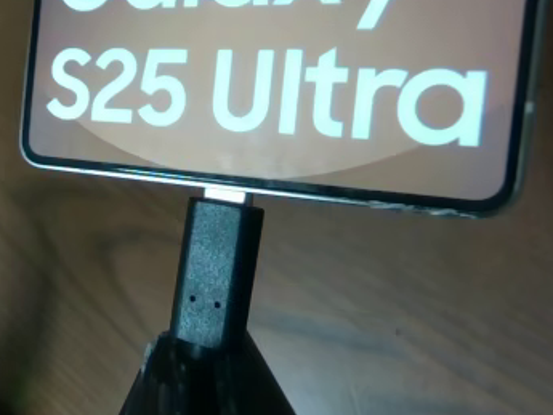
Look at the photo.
distance camera to point 233,47: 8.1cm.
camera depth of point 505,393: 28.2cm.
camera-to-point 379,55 distance: 7.7cm.
farther target (point 425,13, point 531,226): Point 531,226.
